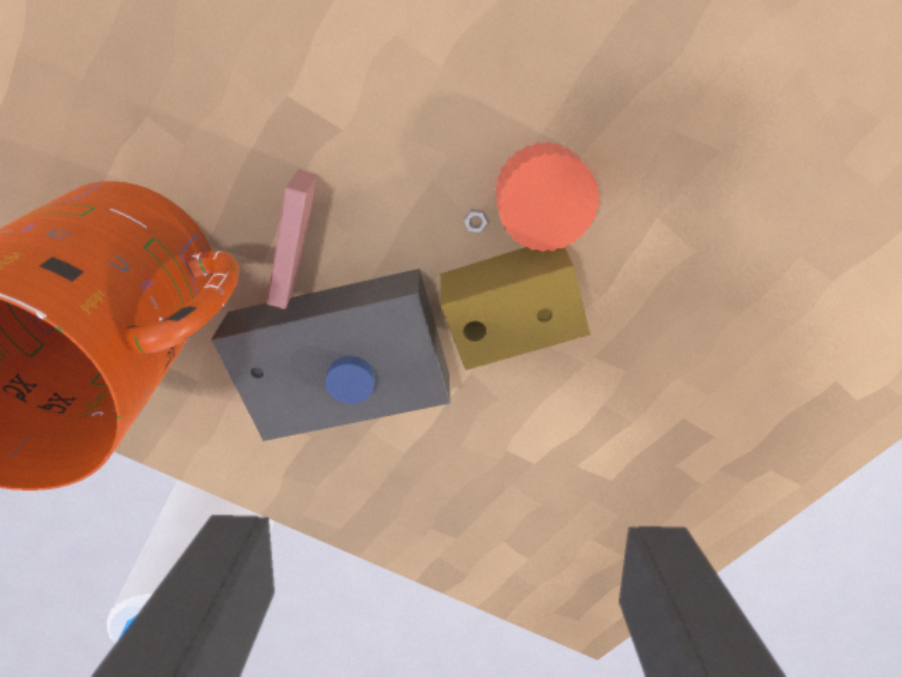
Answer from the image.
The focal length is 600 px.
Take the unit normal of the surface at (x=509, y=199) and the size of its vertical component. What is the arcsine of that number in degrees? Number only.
89
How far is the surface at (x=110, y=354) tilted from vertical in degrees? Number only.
0
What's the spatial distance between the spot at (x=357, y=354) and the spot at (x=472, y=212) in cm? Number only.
8.9
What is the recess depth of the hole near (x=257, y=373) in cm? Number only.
0.4
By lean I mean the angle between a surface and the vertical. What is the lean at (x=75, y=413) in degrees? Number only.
1
